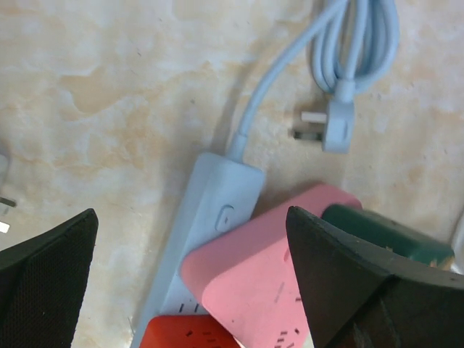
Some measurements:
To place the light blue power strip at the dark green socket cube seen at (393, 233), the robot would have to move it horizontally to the right in the image.
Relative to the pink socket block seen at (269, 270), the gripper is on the left.
